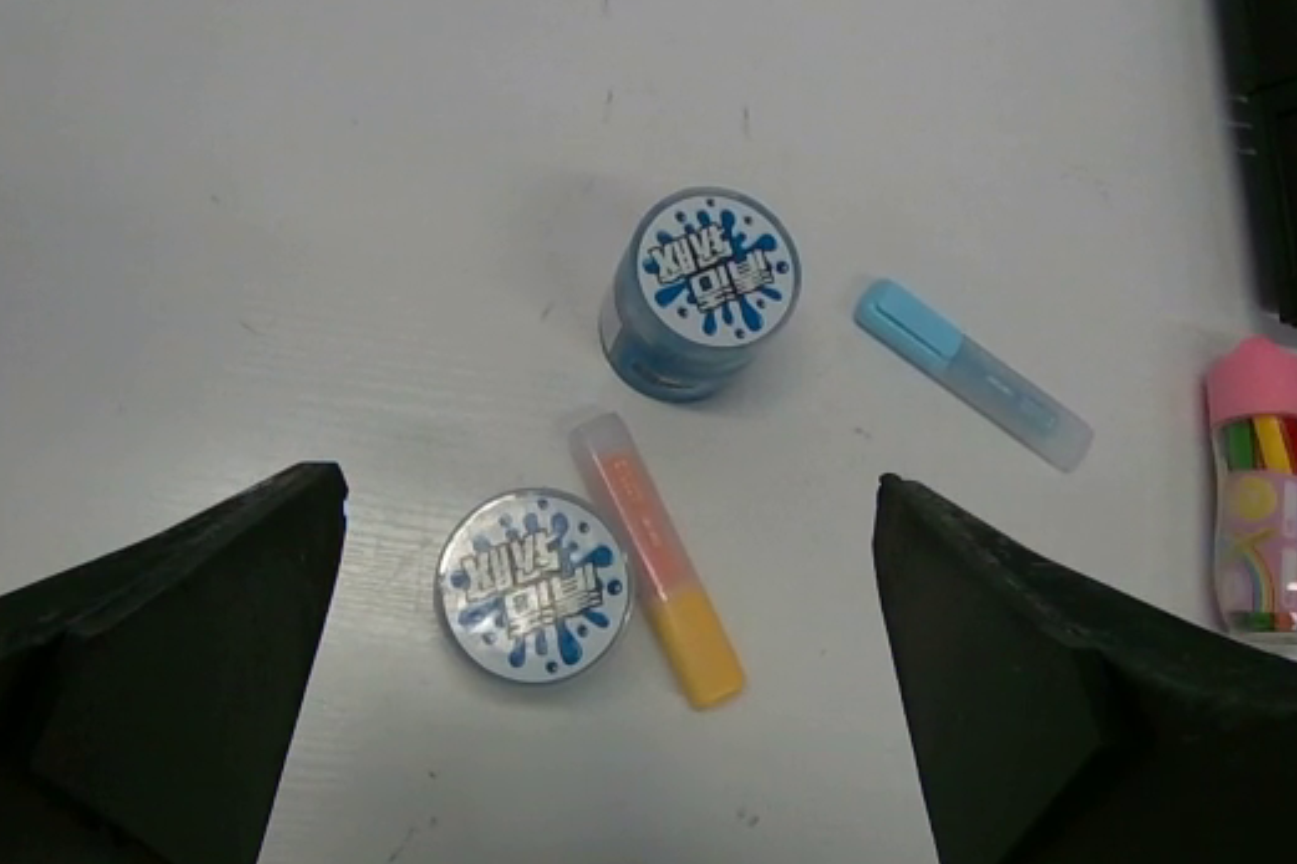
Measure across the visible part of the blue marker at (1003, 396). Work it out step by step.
Real size ≈ 12.0 cm
Endpoints: (864, 294), (1083, 454)
Size in pixels = √((1083 - 864)² + (454 - 294)²) = 271 px
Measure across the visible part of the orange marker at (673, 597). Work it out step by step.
Real size ≈ 11.6 cm
Endpoints: (590, 421), (722, 700)
Size in pixels = √((722 - 590)² + (700 - 421)²) = 309 px
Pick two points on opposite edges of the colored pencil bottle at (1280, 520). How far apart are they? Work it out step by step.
Real size ≈ 12.8 cm
Endpoints: (1273, 343), (1285, 642)
Size in pixels = √((1285 - 1273)² + (642 - 343)²) = 299 px
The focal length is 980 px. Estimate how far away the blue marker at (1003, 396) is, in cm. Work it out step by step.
Depth = focal length · real size / size in pixels = 980 · 12.0 / 271 = 43.4 cm
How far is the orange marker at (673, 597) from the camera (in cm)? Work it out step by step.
Depth = focal length · real size / size in pixels = 980 · 11.6 / 309 = 36.8 cm
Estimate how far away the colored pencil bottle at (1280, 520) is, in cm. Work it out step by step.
Depth = focal length · real size / size in pixels = 980 · 12.8 / 299 = 42.0 cm
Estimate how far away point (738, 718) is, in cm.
37.5
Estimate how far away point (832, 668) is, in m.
0.387
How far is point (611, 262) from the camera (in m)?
0.417
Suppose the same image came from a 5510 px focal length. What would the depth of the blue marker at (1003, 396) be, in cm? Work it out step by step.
Depth = focal length · real size / size in pixels = 5510 · 12.0 / 271 = 244.0 cm
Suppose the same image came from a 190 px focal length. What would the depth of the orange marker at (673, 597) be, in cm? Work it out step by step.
Depth = focal length · real size / size in pixels = 190 · 11.6 / 309 = 7.1 cm
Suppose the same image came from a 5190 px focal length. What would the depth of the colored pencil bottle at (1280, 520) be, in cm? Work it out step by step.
Depth = focal length · real size / size in pixels = 5190 · 12.8 / 299 = 222.2 cm
